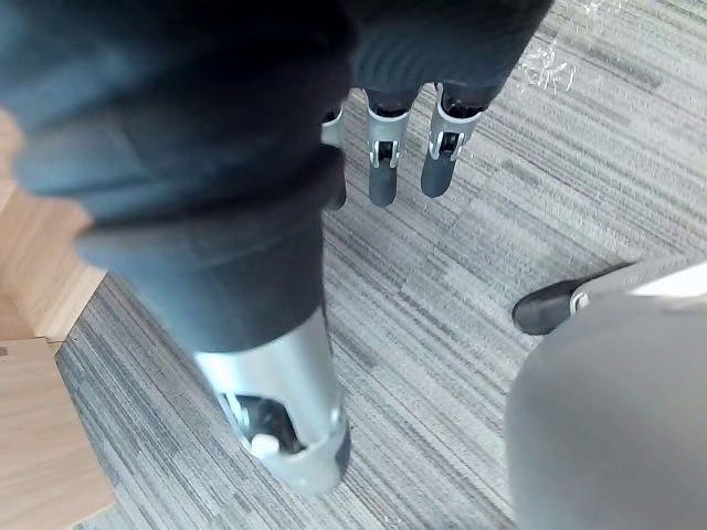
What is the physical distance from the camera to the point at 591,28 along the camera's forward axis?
51.4 cm

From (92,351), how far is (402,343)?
779 mm

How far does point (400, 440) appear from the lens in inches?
21.97

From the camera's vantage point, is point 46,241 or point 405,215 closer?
point 405,215

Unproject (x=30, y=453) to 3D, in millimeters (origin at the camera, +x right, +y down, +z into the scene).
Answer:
(-611, 343, 639)

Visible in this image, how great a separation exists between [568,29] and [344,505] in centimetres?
87.1

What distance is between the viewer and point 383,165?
0.554 feet

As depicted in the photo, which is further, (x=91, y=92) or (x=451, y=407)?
(x=451, y=407)

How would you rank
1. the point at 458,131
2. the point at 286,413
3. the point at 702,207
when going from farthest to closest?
the point at 702,207
the point at 458,131
the point at 286,413

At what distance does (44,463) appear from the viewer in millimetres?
645

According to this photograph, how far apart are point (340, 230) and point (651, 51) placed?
547 mm

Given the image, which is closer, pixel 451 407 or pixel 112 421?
pixel 451 407

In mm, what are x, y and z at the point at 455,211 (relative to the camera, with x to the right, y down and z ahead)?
(188, -112, 562)

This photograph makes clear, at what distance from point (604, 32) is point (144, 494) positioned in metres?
1.235

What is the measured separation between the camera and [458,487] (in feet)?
1.709

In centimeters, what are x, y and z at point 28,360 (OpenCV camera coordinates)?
(-71.3, 18.8, 74.8)

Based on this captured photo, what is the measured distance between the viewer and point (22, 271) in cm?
83.3

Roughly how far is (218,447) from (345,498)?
11.11 inches

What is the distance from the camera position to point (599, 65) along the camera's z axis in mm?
506

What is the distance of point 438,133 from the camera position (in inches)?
5.48

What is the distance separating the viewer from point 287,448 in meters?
0.072

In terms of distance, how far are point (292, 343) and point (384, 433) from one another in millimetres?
569

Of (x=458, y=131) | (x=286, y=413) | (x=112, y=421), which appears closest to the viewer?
(x=286, y=413)
